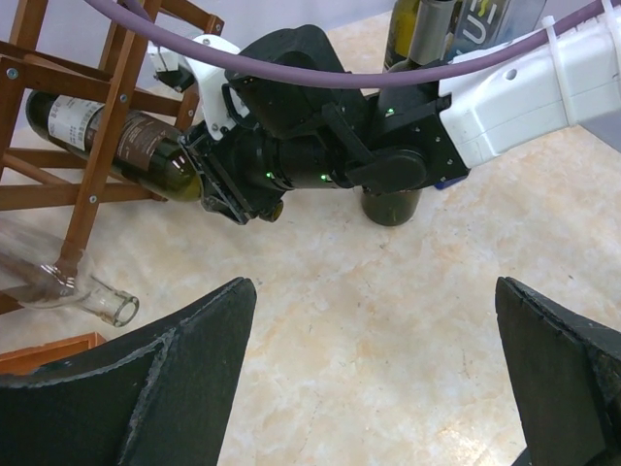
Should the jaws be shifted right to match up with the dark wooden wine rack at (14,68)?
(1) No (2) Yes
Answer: 1
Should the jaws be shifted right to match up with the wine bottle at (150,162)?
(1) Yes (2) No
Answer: 2
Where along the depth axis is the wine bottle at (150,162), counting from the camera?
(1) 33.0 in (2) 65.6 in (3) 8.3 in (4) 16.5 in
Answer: 4
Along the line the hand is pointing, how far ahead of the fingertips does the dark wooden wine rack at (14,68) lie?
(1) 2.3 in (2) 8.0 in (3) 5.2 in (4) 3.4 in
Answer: 2
